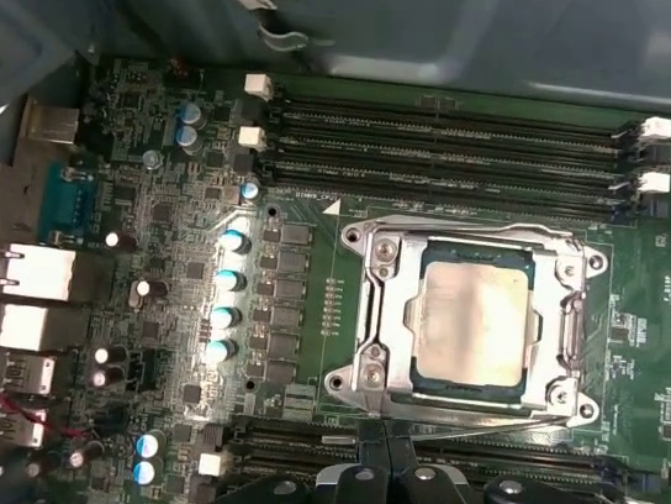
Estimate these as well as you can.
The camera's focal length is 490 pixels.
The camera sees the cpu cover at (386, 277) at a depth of eighteen centimetres.
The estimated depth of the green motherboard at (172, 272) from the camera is nineteen centimetres.
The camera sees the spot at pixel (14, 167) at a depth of seventeen centimetres.
